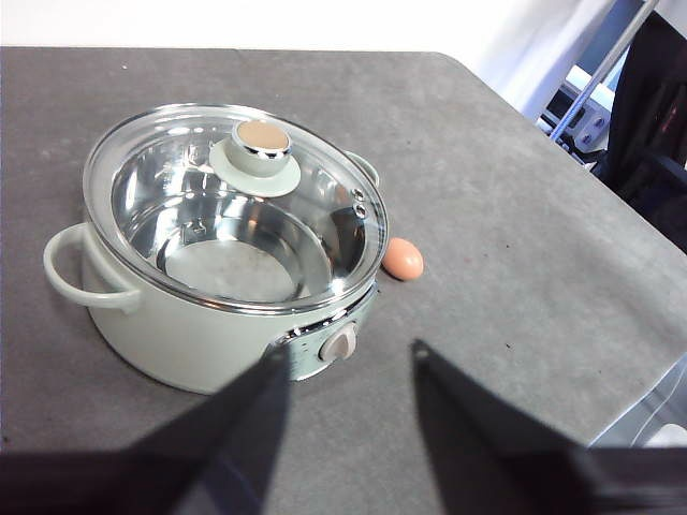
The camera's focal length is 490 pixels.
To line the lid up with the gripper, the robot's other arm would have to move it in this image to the right.
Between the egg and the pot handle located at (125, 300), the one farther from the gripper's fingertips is the egg.
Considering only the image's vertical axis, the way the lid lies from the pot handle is up.
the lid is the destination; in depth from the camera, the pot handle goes farther
